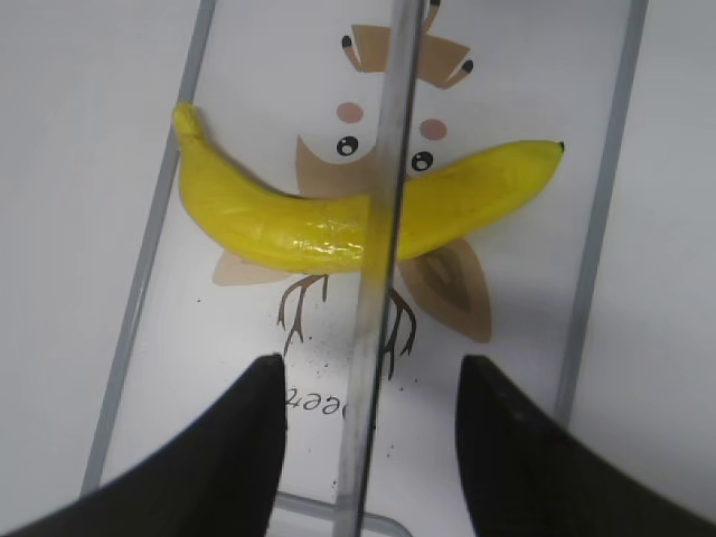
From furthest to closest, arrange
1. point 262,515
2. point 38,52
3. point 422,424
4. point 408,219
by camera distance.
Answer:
point 38,52, point 422,424, point 408,219, point 262,515

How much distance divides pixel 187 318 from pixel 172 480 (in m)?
0.215

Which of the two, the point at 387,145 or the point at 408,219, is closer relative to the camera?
the point at 408,219

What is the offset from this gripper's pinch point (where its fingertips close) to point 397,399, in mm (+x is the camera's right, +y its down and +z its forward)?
(16, 41, 152)

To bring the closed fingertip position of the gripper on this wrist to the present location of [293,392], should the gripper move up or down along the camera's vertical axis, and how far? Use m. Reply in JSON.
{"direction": "down", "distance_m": 0.037}

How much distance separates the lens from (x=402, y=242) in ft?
0.798

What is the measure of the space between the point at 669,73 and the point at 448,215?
0.143m

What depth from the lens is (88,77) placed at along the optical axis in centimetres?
29.0

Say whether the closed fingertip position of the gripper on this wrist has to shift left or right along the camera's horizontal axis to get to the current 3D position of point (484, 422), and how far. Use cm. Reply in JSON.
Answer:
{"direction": "right", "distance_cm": 1.9}

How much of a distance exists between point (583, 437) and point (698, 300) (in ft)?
0.292

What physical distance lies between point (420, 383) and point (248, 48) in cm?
19.1

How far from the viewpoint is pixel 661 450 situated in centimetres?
27.1

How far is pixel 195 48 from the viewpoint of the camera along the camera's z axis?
28.4 centimetres

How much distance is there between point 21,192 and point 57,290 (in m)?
0.055

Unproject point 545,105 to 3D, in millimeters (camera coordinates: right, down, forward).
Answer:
(92, -74, 278)

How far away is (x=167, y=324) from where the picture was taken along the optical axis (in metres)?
0.278

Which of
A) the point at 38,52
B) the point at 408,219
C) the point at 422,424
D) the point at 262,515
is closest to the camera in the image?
the point at 262,515

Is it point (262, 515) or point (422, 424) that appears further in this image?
point (422, 424)

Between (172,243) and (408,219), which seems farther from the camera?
(172,243)

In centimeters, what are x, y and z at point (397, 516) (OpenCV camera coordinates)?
(1.8, 12.9, 26.9)

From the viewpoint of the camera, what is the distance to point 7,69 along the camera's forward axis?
29.2cm

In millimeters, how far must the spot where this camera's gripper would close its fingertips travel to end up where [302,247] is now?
132

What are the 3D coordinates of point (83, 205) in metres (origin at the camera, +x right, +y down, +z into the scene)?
(-0.144, -0.024, 0.287)

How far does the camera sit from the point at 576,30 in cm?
27.9

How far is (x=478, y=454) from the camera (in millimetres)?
98

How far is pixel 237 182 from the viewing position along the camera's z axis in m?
0.253

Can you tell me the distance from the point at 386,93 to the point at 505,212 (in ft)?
0.286
